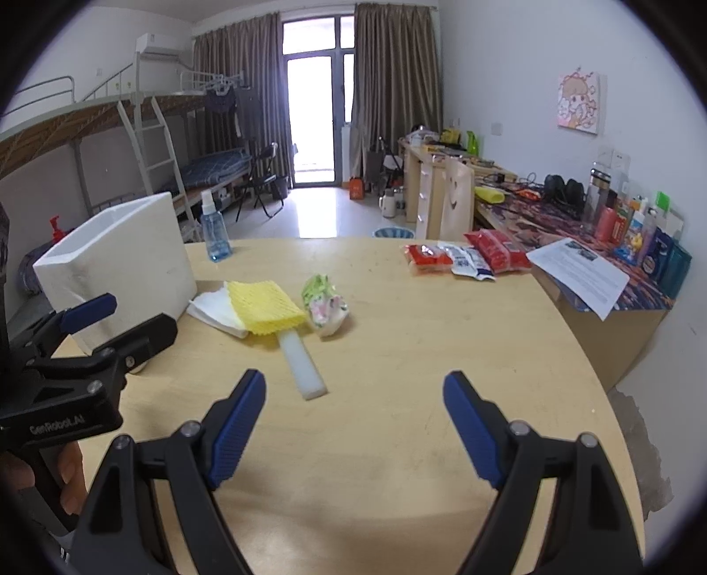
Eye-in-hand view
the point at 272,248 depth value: 0.450 m
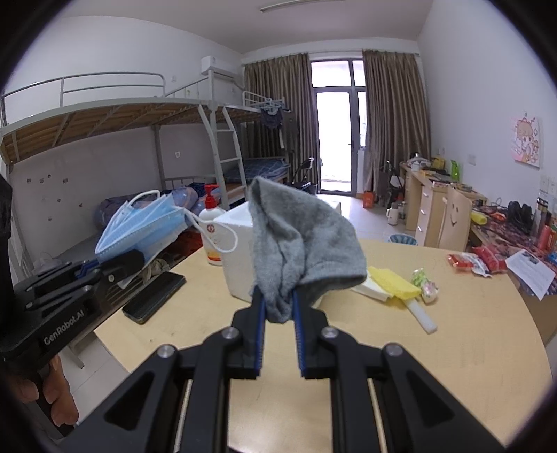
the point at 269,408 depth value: 0.191 m
